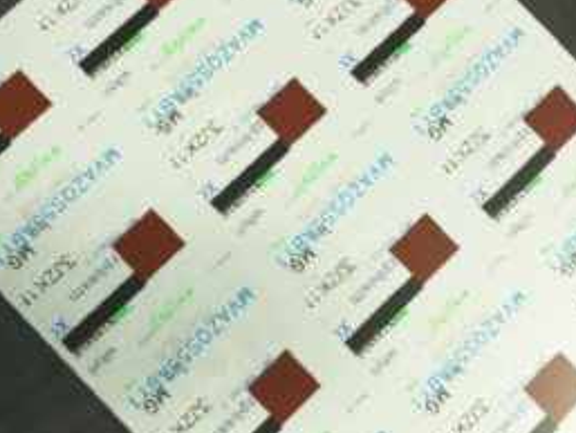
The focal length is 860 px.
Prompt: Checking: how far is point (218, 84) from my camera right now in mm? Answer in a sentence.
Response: I'd say 323 millimetres.

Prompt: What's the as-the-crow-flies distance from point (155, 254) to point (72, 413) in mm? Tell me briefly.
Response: About 61 millimetres, straight-line.

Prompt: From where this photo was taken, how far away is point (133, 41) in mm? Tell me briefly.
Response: 326 millimetres.

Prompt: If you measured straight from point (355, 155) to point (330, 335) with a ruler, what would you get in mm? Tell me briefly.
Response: Close to 66 millimetres.

